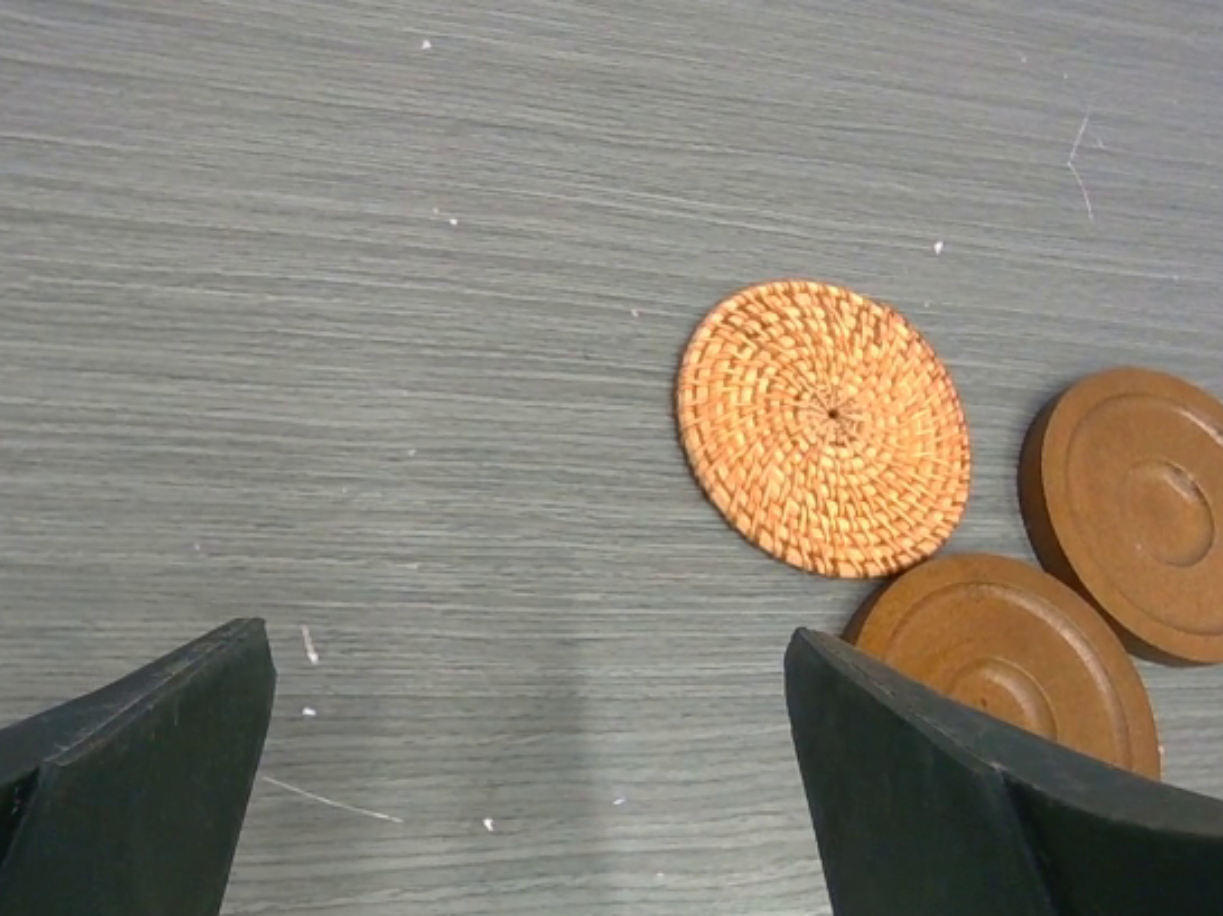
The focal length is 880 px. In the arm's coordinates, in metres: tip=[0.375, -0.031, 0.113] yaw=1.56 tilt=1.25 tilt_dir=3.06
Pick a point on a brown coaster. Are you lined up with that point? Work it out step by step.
Brown coaster: at (820, 413)
Where the gripper would land if lowered vertically: (452, 726)
Error right in the image ≈ 0.116 m
Error up in the image ≈ 0.106 m
Image right, in the arm's axes = (cos(yaw), sin(yaw)) = (cos(1.56), sin(1.56)) = (0.011, 1.000)
Image up, in the arm's axes = (-sin(yaw), cos(yaw)) = (-1.000, 0.011)
Move = error right × image right + error up × image up = 0.116 × (0.011, 1.000) + 0.106 × (-1.000, 0.011) = (-0.105, 0.117) m
Goal = tip + move = (0.375, -0.031) + (-0.105, 0.117) = (0.270, 0.086) m
Distance to move = √((-0.105)² + 0.117²) = 0.157 m
Lined up (within 0.02 m)? 0.157 ≥ 0.02, so no
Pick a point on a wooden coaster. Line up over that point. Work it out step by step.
Wooden coaster: at (984, 628)
Where the gripper would land if lowered vertically: (452, 726)
Error right in the image ≈ 0.165 m
Error up in the image ≈ 0.037 m
Image right, in the arm's axes = (cos(yaw), sin(yaw)) = (cos(1.56), sin(1.56)) = (0.011, 1.000)
Image up, in the arm's axes = (-sin(yaw), cos(yaw)) = (-1.000, 0.011)
Move = error right × image right + error up × image up = 0.165 × (0.011, 1.000) + 0.037 × (-1.000, 0.011) = (-0.035, 0.165) m
Goal = tip + move = (0.375, -0.031) + (-0.035, 0.165) = (0.340, 0.134) m
Distance to move = √((-0.035)² + 0.165²) = 0.169 m
Lined up to begin with (within 0.02 m)? 0.169 ≥ 0.02, so no
